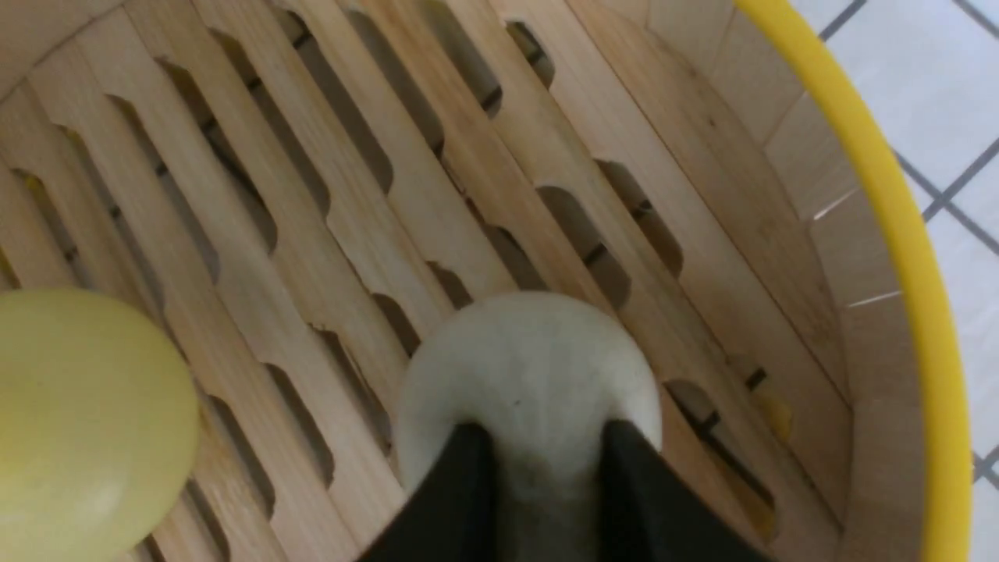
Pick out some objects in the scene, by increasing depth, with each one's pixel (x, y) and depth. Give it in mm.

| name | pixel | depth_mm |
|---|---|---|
| yellow round dough | [99, 416] | 128 |
| bamboo steamer basket | [300, 193] | 163 |

